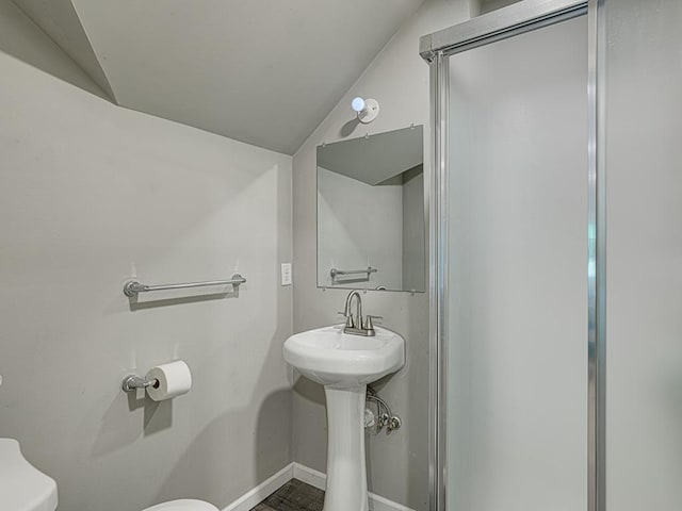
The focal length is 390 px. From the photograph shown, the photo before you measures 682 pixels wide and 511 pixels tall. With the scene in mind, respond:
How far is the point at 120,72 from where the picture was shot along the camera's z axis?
1387 mm

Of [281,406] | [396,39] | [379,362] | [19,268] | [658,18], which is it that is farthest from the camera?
[281,406]

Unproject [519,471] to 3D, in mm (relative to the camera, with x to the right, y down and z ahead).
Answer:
(570, 689, 1230)

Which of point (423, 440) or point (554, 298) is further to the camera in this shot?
point (423, 440)

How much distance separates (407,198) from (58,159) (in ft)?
4.58

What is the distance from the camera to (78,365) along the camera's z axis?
1.36m

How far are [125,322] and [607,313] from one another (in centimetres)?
163

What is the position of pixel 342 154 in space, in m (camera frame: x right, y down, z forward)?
(0.01, -0.55, 2.09)

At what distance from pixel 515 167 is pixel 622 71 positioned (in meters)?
0.35

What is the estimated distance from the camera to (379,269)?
1.96m

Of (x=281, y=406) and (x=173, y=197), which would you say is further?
(x=281, y=406)

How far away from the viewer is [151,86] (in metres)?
1.49

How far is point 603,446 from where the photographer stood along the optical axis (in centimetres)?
106

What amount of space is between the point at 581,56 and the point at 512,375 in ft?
3.22

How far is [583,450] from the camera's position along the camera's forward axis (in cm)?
111

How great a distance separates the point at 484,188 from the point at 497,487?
0.99m

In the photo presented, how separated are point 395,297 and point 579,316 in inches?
34.5

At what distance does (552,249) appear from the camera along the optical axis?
117 centimetres

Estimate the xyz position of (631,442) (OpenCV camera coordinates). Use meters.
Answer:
(0.77, 0.50, 1.03)

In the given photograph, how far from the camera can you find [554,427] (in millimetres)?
1171

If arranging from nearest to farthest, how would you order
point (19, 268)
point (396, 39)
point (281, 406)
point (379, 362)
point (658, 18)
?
1. point (658, 18)
2. point (19, 268)
3. point (379, 362)
4. point (396, 39)
5. point (281, 406)

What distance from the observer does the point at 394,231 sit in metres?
1.91

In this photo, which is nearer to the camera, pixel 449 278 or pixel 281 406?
pixel 449 278
